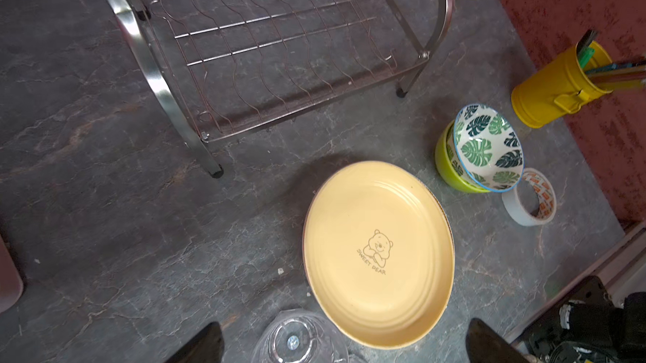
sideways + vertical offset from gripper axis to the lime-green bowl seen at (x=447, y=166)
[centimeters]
15.0 centimeters to the right / 3.6 centimeters down
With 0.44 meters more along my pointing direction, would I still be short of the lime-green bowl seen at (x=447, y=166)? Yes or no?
no
